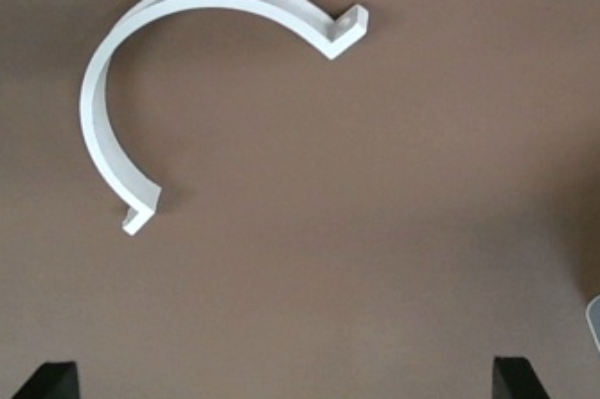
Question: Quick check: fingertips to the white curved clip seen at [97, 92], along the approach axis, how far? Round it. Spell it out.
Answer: Twenty-three centimetres

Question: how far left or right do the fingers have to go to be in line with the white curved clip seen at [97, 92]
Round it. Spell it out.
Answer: Left: twelve centimetres

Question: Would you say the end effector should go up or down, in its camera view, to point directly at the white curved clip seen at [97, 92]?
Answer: Up

